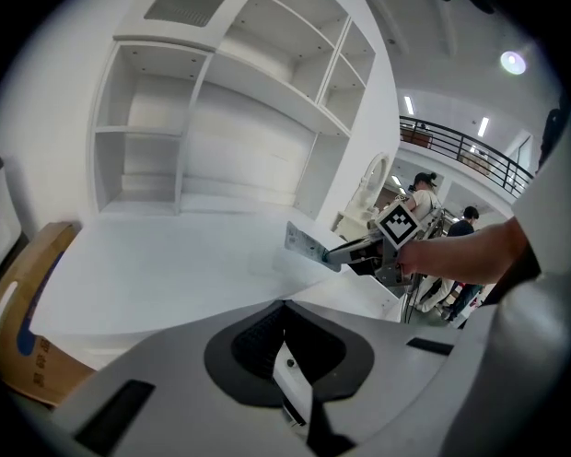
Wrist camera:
Query: Next, the distance between the point at x=343, y=229 and the point at x=340, y=214.
A: 513 millimetres B: 177 millimetres C: 302 millimetres
Result: B
Query: Need to know the nearer one: the point at x=289, y=239 or the point at x=250, y=182.
A: the point at x=250, y=182 B: the point at x=289, y=239
Result: B
Query: In this image, which is closer: the point at x=340, y=214 or the point at x=348, y=152?
A: the point at x=348, y=152 B: the point at x=340, y=214
Result: A
Query: Tell me how far into the scene the point at x=391, y=127 sits, measured from the camera.
A: 1282 millimetres B: 3334 millimetres C: 5377 millimetres D: 2068 millimetres
Result: A
Query: the camera and the point at x=351, y=119 less than 300 millimetres apart?
A: Yes B: No
Result: B
